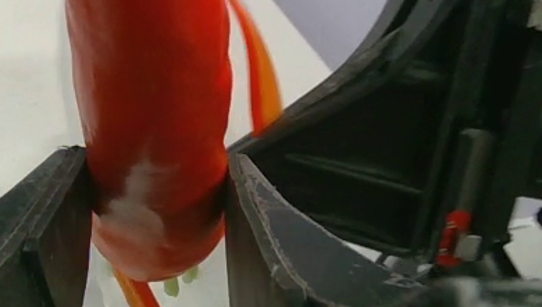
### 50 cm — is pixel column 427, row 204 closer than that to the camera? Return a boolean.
true

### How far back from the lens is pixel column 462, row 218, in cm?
21.8 cm

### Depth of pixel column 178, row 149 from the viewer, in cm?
11.4 cm

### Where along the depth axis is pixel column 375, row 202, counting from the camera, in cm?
22.8 cm

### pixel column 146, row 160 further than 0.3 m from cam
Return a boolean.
false

